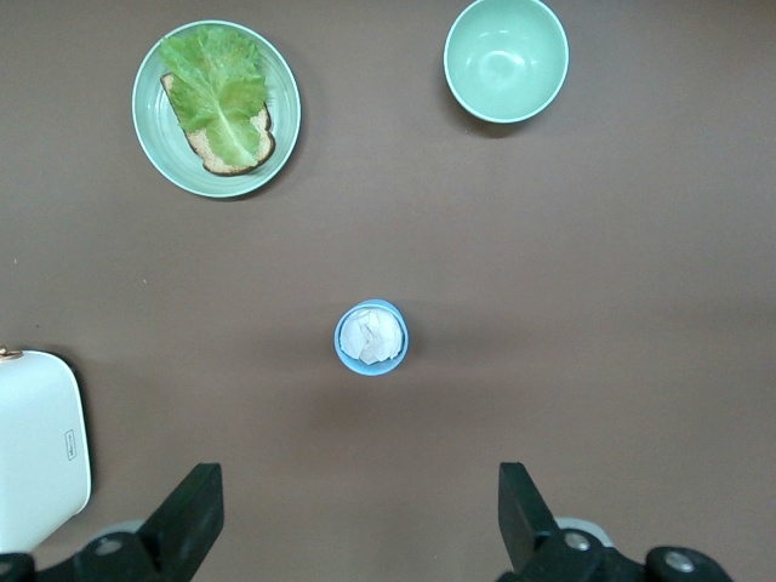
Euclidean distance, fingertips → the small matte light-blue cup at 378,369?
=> 0.352m
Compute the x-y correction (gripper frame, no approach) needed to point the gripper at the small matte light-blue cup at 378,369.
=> left 0.004m; down 0.048m
